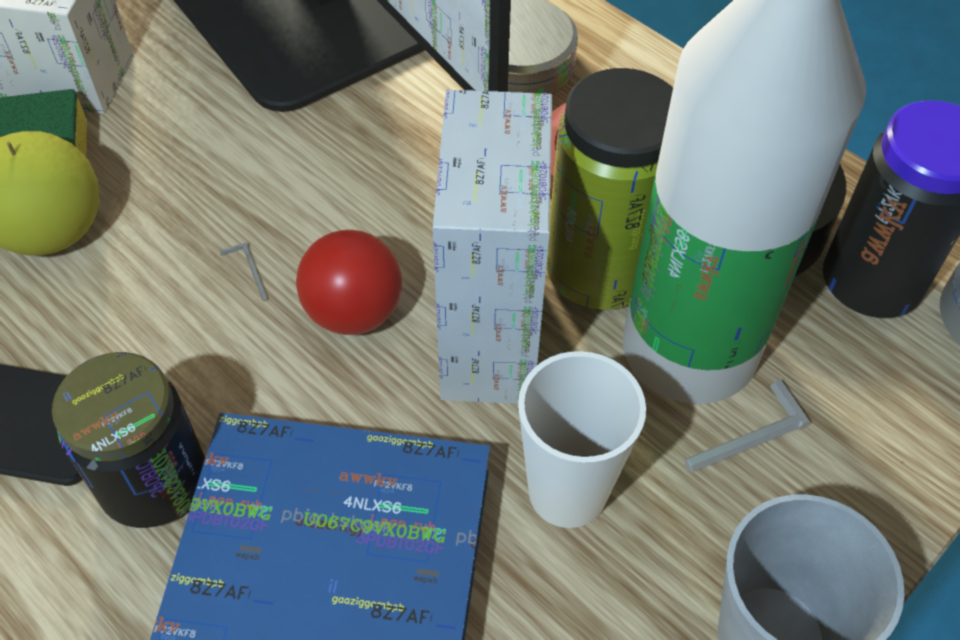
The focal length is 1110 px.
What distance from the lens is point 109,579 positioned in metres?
0.62

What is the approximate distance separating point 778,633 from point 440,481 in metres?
0.20

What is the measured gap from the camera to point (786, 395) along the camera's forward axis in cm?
68.5

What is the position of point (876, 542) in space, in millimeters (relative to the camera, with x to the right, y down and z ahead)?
(195, 109, 544)

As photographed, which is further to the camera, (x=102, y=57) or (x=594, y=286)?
(x=102, y=57)

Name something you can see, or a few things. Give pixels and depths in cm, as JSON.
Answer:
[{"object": "hex key", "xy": [756, 435], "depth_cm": 66.9}, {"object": "cup", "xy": [580, 424], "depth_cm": 63.6}]

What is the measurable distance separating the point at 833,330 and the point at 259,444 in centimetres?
37.3

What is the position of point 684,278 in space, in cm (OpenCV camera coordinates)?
(11.0, -2.2, 59.7)

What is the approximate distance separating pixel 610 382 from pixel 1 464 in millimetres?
362

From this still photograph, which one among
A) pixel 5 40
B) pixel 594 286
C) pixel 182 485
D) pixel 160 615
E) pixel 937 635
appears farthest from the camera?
pixel 937 635

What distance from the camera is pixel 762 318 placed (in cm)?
62.3

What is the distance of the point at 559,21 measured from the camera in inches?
32.97

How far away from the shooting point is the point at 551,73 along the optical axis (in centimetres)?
81.9

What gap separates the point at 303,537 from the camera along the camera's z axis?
23.78 inches

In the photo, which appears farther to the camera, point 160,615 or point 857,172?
point 857,172

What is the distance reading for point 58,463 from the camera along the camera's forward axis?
65.5 cm

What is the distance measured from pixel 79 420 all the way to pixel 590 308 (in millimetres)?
328

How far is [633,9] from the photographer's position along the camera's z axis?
2.07 m
